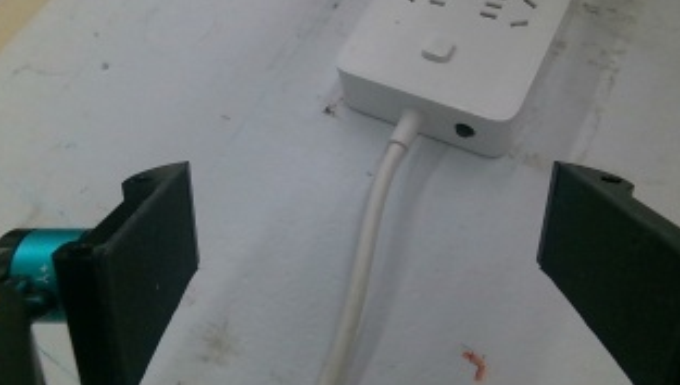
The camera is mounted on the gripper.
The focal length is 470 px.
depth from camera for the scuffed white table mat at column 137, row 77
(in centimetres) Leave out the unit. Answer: 28.2
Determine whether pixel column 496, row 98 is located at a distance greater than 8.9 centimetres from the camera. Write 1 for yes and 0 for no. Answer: 1
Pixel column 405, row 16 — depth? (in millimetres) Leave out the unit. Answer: 226
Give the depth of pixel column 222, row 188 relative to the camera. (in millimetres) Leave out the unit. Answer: 235
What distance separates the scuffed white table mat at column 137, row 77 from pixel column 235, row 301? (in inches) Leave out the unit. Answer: 6.3
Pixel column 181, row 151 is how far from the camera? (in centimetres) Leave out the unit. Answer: 25.0
